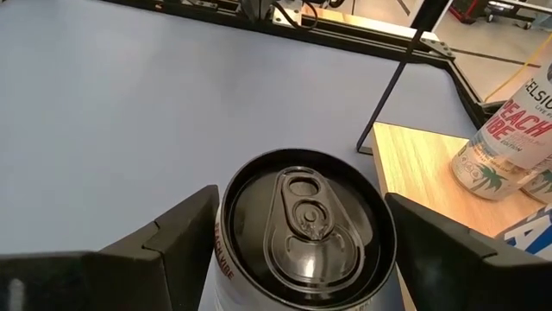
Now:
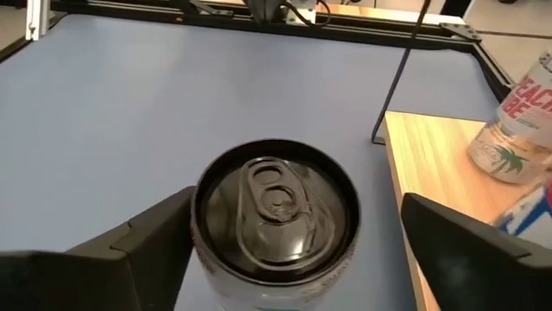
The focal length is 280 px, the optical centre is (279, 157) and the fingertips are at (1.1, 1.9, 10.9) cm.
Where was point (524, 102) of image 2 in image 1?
[509, 125]
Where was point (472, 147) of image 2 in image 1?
[454, 163]
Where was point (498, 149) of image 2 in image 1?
[480, 167]
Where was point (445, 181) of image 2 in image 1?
[431, 195]
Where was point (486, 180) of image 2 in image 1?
[467, 195]
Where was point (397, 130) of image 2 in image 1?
[385, 142]
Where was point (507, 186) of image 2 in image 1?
[485, 202]
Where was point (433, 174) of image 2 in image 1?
[420, 188]
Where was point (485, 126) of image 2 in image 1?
[468, 144]
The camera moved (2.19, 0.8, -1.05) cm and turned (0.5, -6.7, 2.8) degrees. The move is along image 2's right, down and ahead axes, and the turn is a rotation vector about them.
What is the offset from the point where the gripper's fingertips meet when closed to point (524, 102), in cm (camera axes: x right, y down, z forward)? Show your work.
In image 1: (509, 125)
Lens distortion: small
Corrected for the turn = (509, 125) rotated by (-0.5, 6.7, -2.8) degrees = (568, 111)
Disparity in x = 568 - 524 = 44 px
Pixels from centre = 568 - 279 = 289 px
Depth = (focal length * move right - pixels from centre * move ahead) / disparity = (280 * 2.19 - 289 * (-1.05)) / 44 = (613.2 - (-303.45)) / 44 = 916.65 / 44 = 20.8 cm
Right of the camera ~ 18.5 cm
Down from the camera ~ -4.1 cm
From the fingertips = (right, down, depth) - fingertips = (18.5, -4.1, 20.8) - (1.1, 1.9, 10.9) = (17.4, -6.0, 9.9) cm
If I closed now, would that point be between the fingertips? no
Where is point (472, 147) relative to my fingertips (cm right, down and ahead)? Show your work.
In image 1: (454, 163)
Lens distortion: small
Corrected for the turn = (454, 163) rotated by (-0.5, 6.7, -2.8) degrees = (504, 156)
Disparity in x = 504 - 472 = 32 px
Pixels from centre = 504 - 279 = 225 px
Depth = (focal length * move right - pixels from centre * move ahead) / disparity = (280 * 2.19 - 225 * (-1.05)) / 32 = (613.2 - (-236.25)) / 32 = 849.45 / 32 = 26.5 cm
Right of the camera ~ 18.5 cm
Down from the camera ~ -0.9 cm
From the fingertips = (right, down, depth) - fingertips = (18.5, -0.9, 26.5) - (1.1, 1.9, 10.9) = (17.4, -2.8, 15.6) cm
If I closed now, would that point be between the fingertips? no
